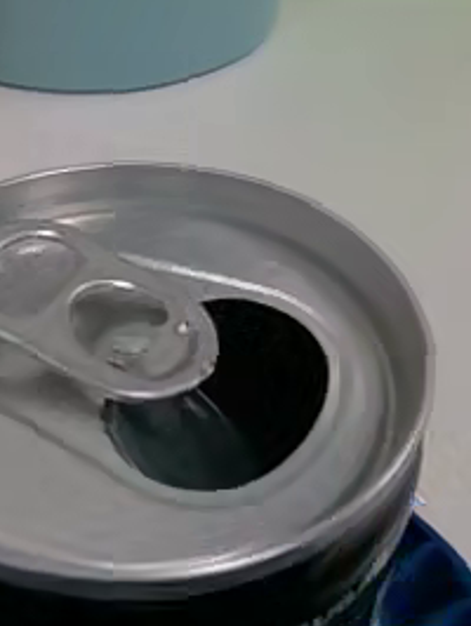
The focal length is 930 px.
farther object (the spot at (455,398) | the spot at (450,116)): the spot at (450,116)
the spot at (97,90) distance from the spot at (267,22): 3 inches
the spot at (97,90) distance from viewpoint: 12 inches
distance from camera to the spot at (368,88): 12 inches
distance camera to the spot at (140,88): 12 inches
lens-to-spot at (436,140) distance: 12 inches
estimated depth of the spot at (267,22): 13 inches
